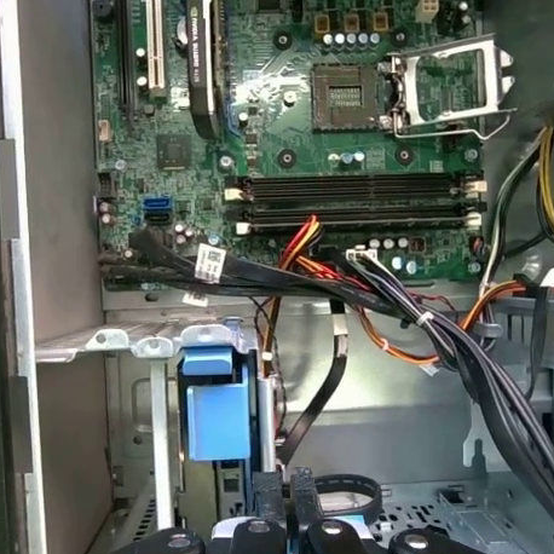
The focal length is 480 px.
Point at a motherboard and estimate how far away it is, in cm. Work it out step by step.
Position in the image: (244, 123)
Endpoints: (97, 141), (478, 141)
Size in the image = 478 − 97 = 381 px
True size ≈ 24.1 cm
Distance from the camera = focal length × true size / size in the image = 480 × 24.1 / 381 = 30.4 cm
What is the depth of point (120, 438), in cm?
32.0
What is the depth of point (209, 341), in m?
0.17
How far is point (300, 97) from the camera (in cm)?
30.3
